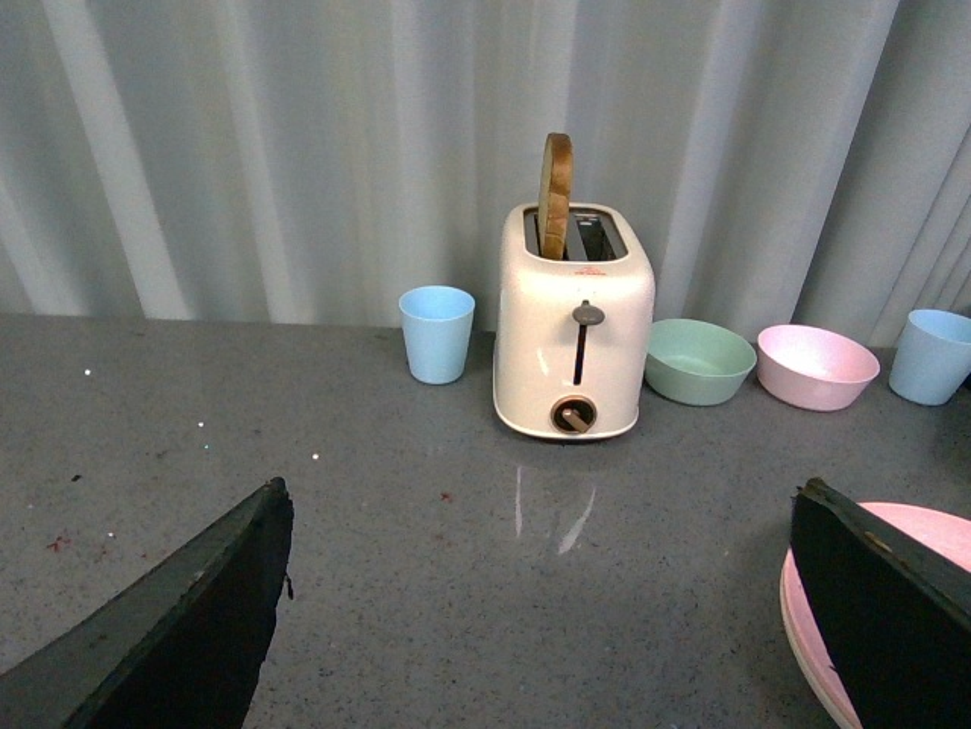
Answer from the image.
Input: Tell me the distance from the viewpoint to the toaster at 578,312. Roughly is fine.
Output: The toaster at 578,312 sits about 0.47 metres away.
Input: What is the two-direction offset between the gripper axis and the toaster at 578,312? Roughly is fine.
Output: The gripper should go 0.06 metres right and 0.13 metres down.
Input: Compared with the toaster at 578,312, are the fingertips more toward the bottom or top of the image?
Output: The fingertips are closer to the bottom edge than the toaster at 578,312.
